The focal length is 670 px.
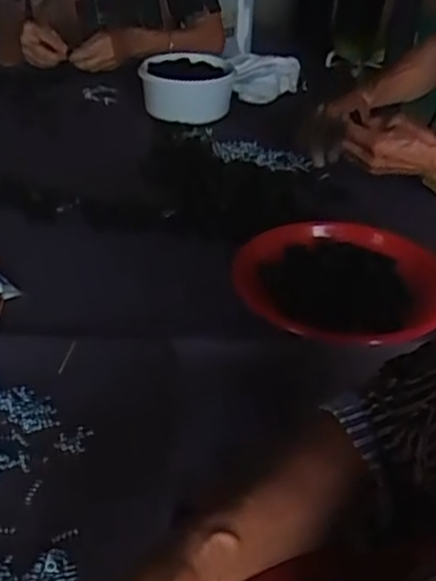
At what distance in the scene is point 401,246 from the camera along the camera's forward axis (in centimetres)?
75.3

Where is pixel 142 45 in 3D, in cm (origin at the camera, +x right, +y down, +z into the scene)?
(-14.8, -47.4, 131.5)

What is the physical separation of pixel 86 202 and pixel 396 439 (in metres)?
0.62

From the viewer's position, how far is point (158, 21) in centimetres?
150.1

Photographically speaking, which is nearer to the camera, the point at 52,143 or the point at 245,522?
the point at 245,522

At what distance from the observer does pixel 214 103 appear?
1138 mm

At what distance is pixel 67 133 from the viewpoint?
1214mm

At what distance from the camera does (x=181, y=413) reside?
0.68 metres

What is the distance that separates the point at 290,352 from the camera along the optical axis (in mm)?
687

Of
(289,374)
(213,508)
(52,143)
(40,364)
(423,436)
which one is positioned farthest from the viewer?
(52,143)

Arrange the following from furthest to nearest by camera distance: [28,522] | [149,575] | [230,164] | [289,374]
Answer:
[230,164]
[289,374]
[28,522]
[149,575]

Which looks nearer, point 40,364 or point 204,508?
point 40,364

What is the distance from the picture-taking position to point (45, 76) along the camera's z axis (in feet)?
4.10

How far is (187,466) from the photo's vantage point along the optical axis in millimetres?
736

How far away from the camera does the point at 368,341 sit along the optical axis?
654mm

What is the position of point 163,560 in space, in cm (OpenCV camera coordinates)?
(-2.5, 12.2, 29.9)

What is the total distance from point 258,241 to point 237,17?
2.18 meters

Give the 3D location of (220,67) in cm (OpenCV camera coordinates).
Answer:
(0.4, -38.0, 116.1)

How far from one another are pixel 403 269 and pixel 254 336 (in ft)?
0.65

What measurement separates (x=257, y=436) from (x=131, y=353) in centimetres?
19.8

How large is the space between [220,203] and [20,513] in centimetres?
51.2

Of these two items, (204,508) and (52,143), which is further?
(52,143)

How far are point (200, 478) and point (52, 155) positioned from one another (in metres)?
0.71
